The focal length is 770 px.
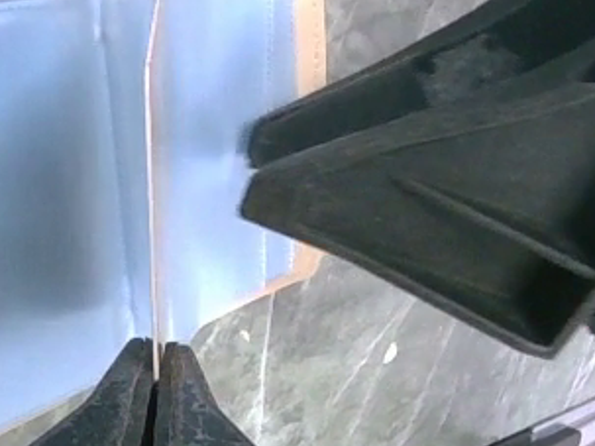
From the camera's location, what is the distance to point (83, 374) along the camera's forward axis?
0.632 feet

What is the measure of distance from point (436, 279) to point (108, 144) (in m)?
0.086

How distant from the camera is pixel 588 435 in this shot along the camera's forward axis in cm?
63.7

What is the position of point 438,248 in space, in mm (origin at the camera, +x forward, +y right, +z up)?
(190, 33, -6)

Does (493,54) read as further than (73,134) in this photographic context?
Yes

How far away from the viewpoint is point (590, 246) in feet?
0.593

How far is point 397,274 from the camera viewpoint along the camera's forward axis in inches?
7.42

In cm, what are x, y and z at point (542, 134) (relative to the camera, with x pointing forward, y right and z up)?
(17.6, 5.2, 1.9)

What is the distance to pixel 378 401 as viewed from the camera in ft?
1.108

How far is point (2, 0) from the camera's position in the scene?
0.154 metres

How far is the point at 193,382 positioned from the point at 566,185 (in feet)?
0.333

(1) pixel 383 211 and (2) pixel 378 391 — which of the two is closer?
(1) pixel 383 211

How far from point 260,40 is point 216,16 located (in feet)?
0.056

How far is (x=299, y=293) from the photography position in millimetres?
271

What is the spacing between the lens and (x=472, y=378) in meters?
0.416

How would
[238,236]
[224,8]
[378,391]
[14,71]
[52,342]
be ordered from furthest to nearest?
[378,391]
[238,236]
[224,8]
[52,342]
[14,71]

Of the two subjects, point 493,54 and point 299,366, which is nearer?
point 493,54

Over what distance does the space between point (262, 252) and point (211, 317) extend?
0.085ft

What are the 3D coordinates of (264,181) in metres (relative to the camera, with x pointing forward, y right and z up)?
(0.182, -0.008, 0.010)

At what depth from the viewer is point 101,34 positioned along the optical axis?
0.177 meters

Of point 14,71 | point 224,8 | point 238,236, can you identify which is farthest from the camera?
point 238,236

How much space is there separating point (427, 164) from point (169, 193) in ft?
0.221

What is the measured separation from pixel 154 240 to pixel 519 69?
0.101 meters
